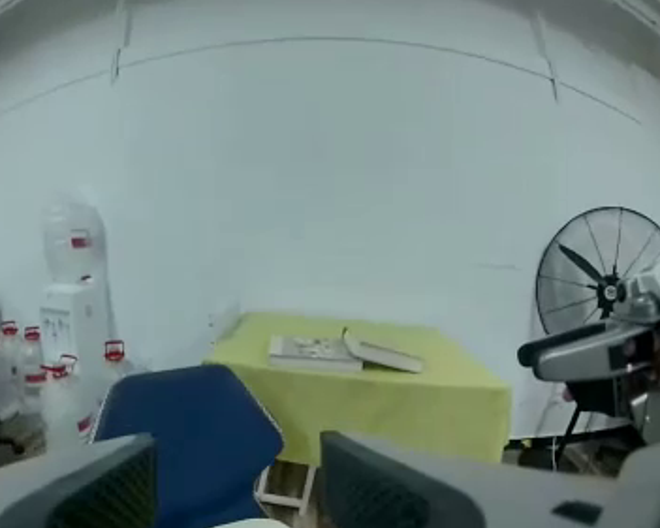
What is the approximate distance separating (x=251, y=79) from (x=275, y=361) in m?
1.332

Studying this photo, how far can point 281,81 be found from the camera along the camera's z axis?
50.68 inches

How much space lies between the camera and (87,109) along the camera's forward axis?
1201mm

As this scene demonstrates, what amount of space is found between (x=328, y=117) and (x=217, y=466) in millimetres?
1440

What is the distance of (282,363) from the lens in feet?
2.510

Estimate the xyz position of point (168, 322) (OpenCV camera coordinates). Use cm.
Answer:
(-86.6, 31.5, 134.6)

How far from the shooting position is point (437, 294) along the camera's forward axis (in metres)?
1.443

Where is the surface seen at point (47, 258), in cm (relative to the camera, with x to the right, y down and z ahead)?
(-145.0, -6.7, 101.9)

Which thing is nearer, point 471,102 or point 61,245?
point 61,245

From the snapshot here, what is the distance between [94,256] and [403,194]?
166.7 centimetres

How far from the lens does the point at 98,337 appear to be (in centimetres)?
120.1

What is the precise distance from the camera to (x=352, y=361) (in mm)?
803

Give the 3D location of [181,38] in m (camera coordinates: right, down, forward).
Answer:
(-0.722, -1.294, 1.224)

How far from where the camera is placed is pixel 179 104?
125.5 centimetres

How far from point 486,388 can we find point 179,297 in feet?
4.538

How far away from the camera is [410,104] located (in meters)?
1.345

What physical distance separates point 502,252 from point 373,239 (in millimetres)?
688

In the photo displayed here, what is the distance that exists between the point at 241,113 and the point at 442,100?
3.243 ft

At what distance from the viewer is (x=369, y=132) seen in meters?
1.342
